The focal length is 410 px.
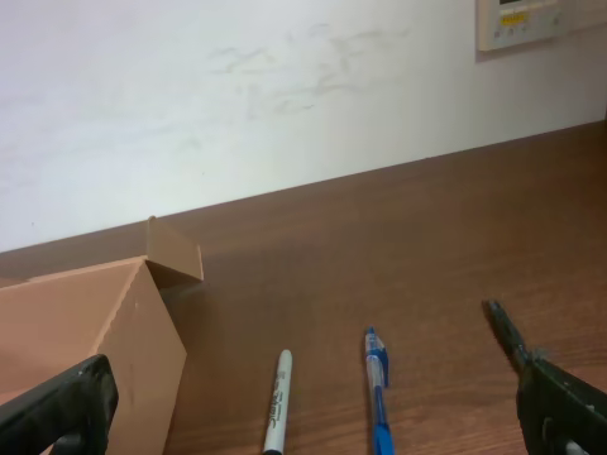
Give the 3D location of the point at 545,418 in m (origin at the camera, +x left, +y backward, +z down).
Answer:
(-0.050, -0.082, 0.039)

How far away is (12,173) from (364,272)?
1.668 feet

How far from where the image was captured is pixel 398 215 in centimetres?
49.7

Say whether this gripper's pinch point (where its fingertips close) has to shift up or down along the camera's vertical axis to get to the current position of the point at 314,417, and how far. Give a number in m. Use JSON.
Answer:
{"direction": "down", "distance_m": 0.095}

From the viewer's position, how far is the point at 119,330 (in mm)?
256

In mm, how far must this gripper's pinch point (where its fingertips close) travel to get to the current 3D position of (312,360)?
239

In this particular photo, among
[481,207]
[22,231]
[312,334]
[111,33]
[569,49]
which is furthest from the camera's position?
[22,231]

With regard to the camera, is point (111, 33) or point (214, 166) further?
point (214, 166)

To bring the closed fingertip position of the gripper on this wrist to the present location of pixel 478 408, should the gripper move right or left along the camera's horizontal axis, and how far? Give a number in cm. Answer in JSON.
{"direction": "right", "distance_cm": 11.0}

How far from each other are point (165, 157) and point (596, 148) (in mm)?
608

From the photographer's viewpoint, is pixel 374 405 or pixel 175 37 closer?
pixel 374 405

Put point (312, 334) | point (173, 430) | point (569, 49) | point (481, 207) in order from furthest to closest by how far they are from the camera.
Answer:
point (569, 49), point (481, 207), point (312, 334), point (173, 430)

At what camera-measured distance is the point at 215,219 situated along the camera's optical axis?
0.58m

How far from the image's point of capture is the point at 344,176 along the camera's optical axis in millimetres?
636

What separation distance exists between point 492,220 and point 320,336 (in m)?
0.24

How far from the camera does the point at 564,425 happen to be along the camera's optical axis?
0.249 ft

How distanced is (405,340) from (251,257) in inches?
8.62

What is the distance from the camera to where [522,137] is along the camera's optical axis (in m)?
0.64

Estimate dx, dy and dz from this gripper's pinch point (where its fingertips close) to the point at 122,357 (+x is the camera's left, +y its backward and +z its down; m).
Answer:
(0.114, -0.158, 0.044)

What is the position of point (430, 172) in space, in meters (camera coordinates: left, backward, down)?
(-0.184, -0.587, -0.079)

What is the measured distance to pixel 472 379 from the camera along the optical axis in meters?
0.28

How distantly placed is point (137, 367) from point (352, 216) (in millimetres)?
318

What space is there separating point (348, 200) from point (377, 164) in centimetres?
11.1

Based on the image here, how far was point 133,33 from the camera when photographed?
1.680ft

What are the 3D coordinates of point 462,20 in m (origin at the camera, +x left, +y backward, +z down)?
(-0.216, -0.546, -0.281)

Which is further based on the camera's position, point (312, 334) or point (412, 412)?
point (312, 334)

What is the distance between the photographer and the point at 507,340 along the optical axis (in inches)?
11.71
